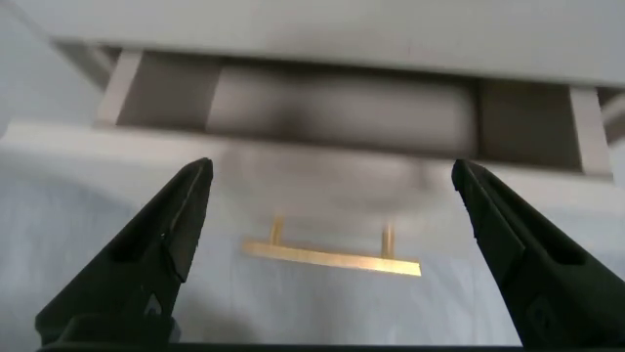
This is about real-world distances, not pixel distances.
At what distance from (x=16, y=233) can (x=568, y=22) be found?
0.990m

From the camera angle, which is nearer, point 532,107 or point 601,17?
point 601,17

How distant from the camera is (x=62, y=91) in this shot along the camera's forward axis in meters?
0.258

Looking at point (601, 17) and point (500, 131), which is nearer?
point (601, 17)

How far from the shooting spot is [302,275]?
0.652 metres

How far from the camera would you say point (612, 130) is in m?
0.220

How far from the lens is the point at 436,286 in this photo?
63.1 cm

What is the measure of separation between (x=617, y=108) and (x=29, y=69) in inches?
16.02

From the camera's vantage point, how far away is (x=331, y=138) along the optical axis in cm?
34.5

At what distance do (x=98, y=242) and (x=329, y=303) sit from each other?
0.519 meters

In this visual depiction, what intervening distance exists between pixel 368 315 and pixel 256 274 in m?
0.240

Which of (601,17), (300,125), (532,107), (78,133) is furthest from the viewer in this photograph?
(300,125)

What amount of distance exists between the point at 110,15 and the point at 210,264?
579 millimetres

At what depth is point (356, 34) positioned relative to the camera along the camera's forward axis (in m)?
0.160

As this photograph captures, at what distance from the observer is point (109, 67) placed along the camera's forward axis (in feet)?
0.742

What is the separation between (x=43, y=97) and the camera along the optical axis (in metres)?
0.272

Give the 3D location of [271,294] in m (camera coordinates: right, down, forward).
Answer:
(-0.079, 0.244, 0.644)

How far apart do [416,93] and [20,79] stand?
0.357 metres

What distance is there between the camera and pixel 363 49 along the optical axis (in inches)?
6.63

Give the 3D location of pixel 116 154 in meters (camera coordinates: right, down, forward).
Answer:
(-0.110, -0.012, 0.179)

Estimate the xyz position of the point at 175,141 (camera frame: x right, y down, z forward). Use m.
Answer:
(-0.076, -0.019, 0.179)

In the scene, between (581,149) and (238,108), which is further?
(238,108)

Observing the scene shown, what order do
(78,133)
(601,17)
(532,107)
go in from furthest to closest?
(532,107) > (78,133) > (601,17)
